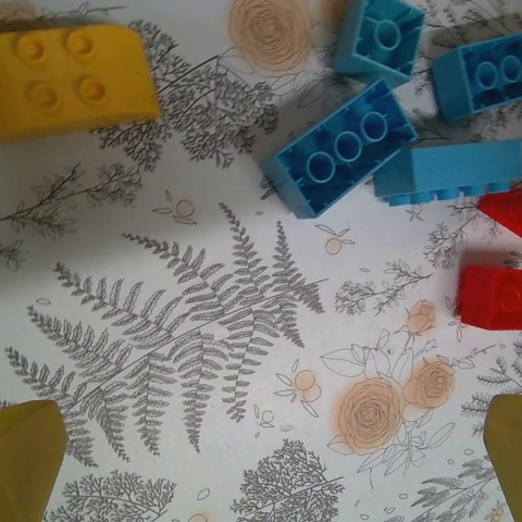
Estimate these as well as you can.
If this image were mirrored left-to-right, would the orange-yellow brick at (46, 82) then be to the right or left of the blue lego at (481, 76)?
Right.
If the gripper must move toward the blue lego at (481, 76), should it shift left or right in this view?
Right.
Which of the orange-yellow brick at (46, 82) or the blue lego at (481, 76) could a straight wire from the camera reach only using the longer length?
The blue lego.
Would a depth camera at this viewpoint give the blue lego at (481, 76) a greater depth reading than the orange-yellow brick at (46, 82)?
Yes.
